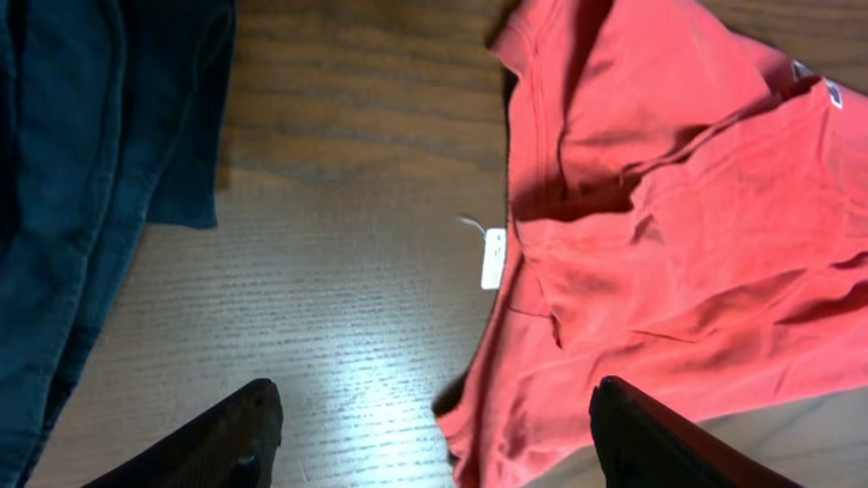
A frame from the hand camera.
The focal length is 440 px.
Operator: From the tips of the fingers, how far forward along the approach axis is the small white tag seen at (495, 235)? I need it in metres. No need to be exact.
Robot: 0.14 m.
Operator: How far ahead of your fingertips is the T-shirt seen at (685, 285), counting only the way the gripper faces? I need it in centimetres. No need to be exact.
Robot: About 16 cm along the axis.
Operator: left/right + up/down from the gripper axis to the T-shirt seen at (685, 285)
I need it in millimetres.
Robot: Shift 153 mm to the right and 69 mm down.
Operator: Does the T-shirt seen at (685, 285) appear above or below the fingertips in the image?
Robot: In the image, the T-shirt seen at (685, 285) is above the fingertips.
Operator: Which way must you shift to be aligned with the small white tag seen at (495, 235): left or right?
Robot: Right!
